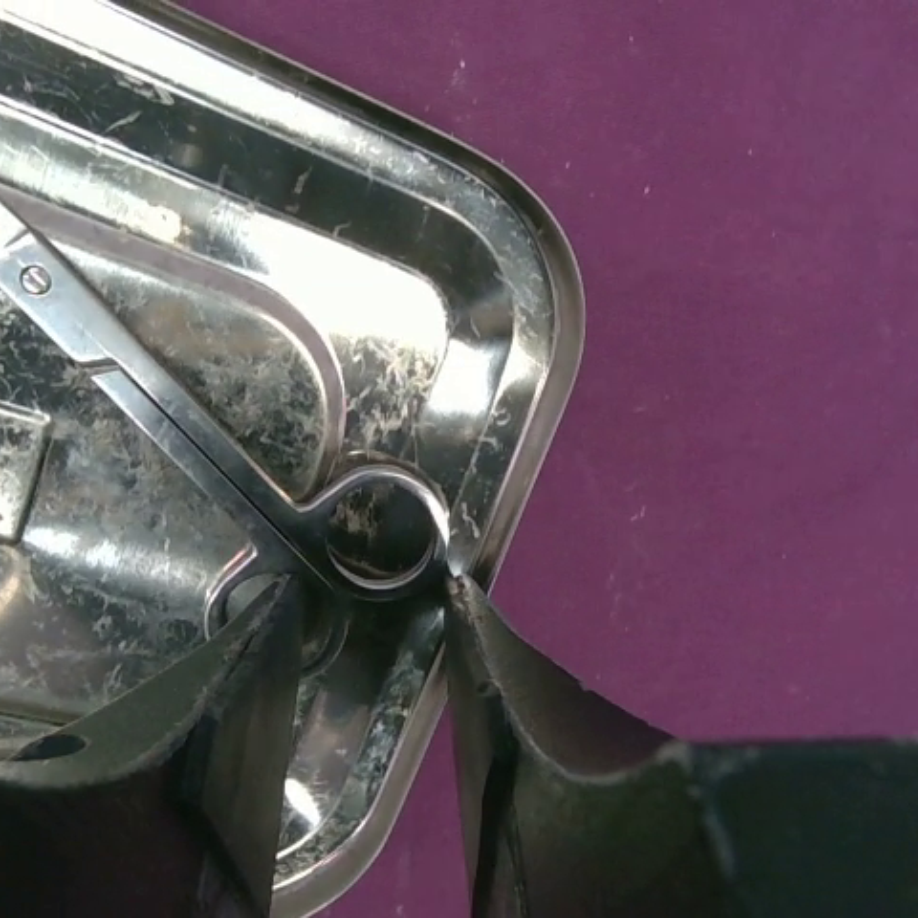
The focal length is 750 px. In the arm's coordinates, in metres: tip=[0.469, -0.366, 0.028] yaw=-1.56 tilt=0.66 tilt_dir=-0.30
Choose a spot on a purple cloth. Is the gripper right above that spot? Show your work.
Purple cloth: pixel (762, 546)
Going straight down, the gripper lands at: (372, 584)
Offset right in the picture: about 0.094 m
Offset up in the picture: about 0.000 m
Picture right, in the arm's axes = (cos(yaw), sin(yaw)) = (cos(-1.56), sin(-1.56)) = (0.011, -1.000)
Picture up, in the arm's axes = (-sin(yaw), cos(yaw)) = (1.000, 0.011)
Move = offset right * picture right + offset up * picture up = 0.094 * (0.011, -1.000) + 0.000 * (1.000, 0.011) = (0.001, -0.094) m
New position = tip + move = (0.469, -0.366) + (0.001, -0.094) = (0.470, -0.460) m
Length of the move = sqrt(0.001^2 + (-0.094)^2) = 0.094 m
Lined up (within 0.02 m)? 0.094 >= 0.02, so no
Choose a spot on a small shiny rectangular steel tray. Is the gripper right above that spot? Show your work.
Small shiny rectangular steel tray: pixel (350, 285)
Going straight down, the gripper lands at: (372, 584)
Offset right in the picture: about -0.003 m
Offset up in the picture: about 0.058 m
Picture right, in the arm's axes = (cos(yaw), sin(yaw)) = (cos(-1.56), sin(-1.56)) = (0.011, -1.000)
Picture up, in the arm's axes = (-sin(yaw), cos(yaw)) = (1.000, 0.011)
Move = offset right * picture right + offset up * picture up = -0.003 * (0.011, -1.000) + 0.058 * (1.000, 0.011) = (0.058, 0.004) m
New position = tip + move = (0.469, -0.366) + (0.058, 0.004) = (0.527, -0.362) m
Length of the move = sqrt(0.058^2 + 0.004^2) = 0.058 m
Lined up (within 0.02 m)? 0.058 >= 0.02, so no
